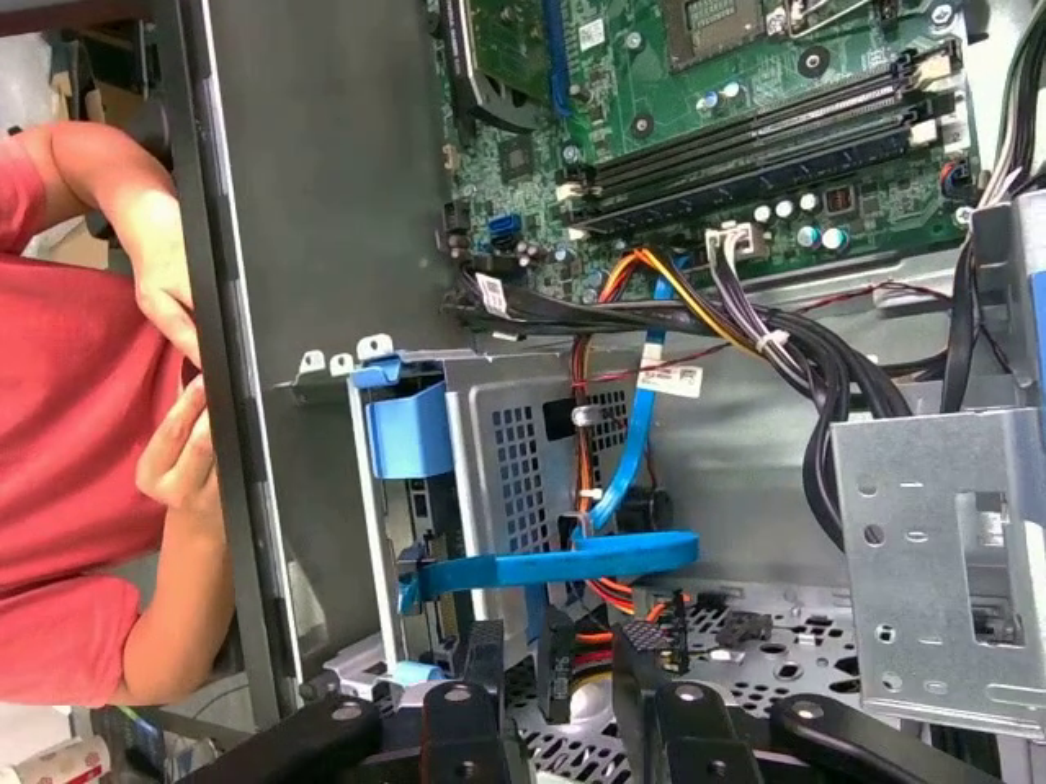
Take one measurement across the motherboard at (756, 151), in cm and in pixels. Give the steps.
Real span ≈ 25.1 cm
Opposite edges: (443, 151), (976, 151)
Span in the image = 976 - 443 = 533 px
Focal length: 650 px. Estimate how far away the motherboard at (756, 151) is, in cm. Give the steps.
Depth = focal length * real span / span in the image = 650 * 25.1 / 533 = 30.6 cm
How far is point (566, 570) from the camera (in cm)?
16.6
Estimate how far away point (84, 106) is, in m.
1.868
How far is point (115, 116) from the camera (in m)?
1.879
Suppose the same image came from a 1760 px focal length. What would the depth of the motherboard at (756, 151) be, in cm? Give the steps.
Depth = focal length * real span / span in the image = 1760 * 25.1 / 533 = 82.9 cm
